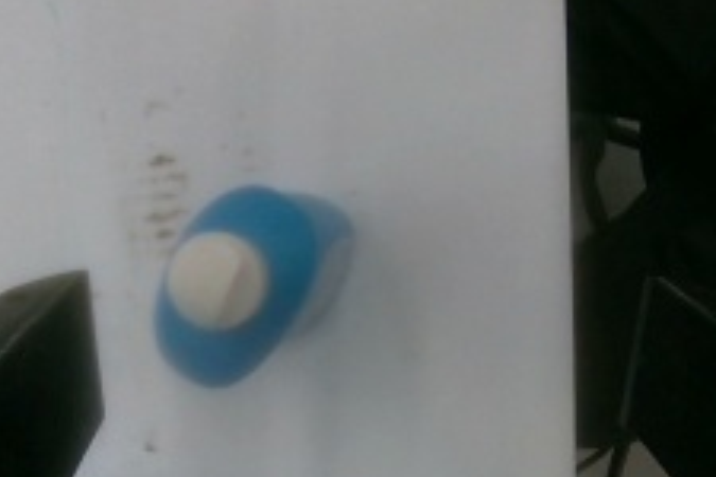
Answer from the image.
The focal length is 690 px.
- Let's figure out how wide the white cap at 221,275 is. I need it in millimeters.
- Roughly 33 mm.
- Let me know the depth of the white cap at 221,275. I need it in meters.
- The depth is 0.223 m.
